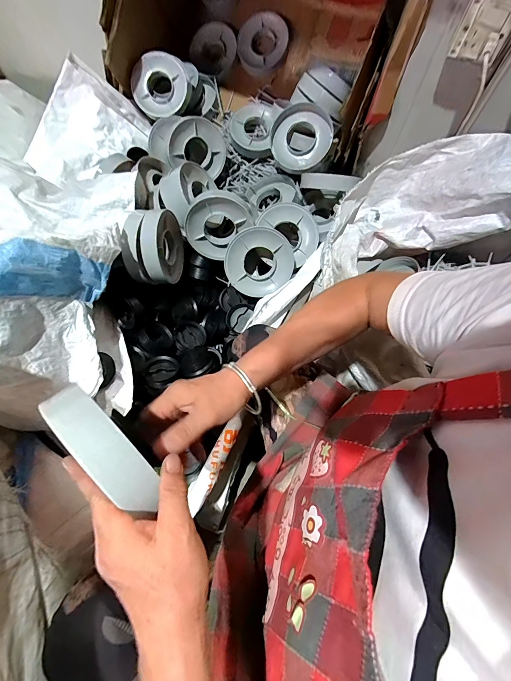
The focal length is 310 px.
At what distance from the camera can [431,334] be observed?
0.268 metres

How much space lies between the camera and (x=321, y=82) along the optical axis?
83.3 cm

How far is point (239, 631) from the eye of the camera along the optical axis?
1.139 ft

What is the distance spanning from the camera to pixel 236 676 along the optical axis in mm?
322

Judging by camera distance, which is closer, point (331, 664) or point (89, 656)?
point (331, 664)

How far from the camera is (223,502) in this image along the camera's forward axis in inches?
26.72

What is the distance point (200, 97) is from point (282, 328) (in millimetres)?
1081

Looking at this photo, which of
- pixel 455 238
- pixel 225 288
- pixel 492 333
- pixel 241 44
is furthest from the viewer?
pixel 241 44

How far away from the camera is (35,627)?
322 mm

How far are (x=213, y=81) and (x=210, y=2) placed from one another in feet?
1.101

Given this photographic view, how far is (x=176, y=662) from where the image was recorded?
18.7 centimetres

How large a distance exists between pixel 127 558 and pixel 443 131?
103.5cm

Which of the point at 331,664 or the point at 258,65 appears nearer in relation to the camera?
the point at 331,664

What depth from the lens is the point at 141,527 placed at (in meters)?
0.218

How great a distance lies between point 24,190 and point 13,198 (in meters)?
0.028

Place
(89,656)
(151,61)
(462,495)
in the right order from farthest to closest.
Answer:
(151,61) > (89,656) > (462,495)

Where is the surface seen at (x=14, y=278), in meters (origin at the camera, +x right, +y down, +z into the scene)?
(-0.380, -0.098, 0.488)

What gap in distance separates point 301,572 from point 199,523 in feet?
1.749

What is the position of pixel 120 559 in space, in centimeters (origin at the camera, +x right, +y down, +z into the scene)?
(-8.8, 14.3, 20.1)

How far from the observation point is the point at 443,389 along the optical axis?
0.217 metres

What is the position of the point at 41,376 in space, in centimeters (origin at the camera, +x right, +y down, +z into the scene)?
(-37.0, 6.2, 53.4)

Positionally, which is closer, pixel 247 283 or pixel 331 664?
pixel 331 664

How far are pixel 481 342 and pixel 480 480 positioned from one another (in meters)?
0.093
